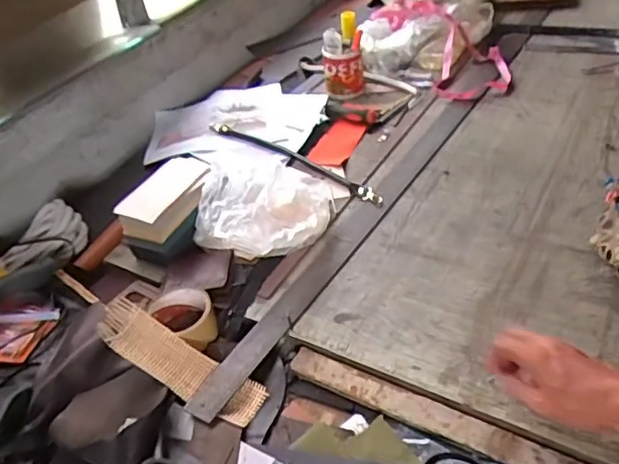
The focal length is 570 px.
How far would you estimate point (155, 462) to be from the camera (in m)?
0.619

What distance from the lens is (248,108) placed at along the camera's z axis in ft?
4.026

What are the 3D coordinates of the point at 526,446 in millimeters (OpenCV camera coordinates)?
(231, 228, 606)

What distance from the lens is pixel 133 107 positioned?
124.2 cm

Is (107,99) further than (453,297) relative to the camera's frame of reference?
Yes

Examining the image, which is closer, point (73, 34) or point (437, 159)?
point (437, 159)

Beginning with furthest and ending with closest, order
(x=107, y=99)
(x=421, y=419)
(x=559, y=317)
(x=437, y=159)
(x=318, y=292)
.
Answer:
(x=107, y=99) > (x=437, y=159) > (x=318, y=292) > (x=559, y=317) > (x=421, y=419)

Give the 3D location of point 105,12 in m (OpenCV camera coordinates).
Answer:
(-0.439, -0.471, 1.227)

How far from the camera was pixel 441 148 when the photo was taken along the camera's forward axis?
106.8 cm

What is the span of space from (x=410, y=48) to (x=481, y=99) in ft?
0.843

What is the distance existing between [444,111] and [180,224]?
59.6 cm

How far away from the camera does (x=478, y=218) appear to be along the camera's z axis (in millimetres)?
885

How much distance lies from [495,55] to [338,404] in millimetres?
935

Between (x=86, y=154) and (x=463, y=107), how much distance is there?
0.768 meters

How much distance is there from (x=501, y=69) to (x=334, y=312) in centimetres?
75.7

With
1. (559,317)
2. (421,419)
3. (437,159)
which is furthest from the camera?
(437,159)

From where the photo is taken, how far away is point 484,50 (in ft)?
4.310

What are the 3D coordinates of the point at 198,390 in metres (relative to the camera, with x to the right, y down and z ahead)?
(-0.138, 0.197, 0.708)

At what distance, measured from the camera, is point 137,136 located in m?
1.266

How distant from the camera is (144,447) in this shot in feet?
2.081

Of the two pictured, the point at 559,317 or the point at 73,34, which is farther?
the point at 73,34

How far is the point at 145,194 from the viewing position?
0.881 meters

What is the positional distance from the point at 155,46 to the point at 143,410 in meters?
0.831
